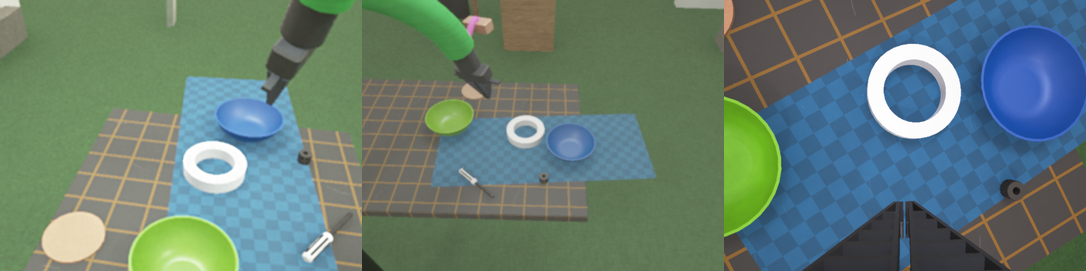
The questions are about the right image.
- What is the distance between the camera and the roll of tape @ (928, 63) in centimetres? Use a full sentence.
- The camera sees the roll of tape @ (928, 63) at a depth of 35.7 centimeters.
- teleop check: sideways distance from claw to the bowl @ (1034, 83) in centimetres? Use a full sentence.
- The side-to-side move that centers the gripper on the bowl @ (1034, 83) is 17.6 centimeters right.
- In the left-right direction, how far is the gear @ (1010, 192) from the fingers in centimetres? Use a full sentence.
- The arm's lateral step to align the jaws with the gear @ (1010, 192) is 13.4 centimeters right.
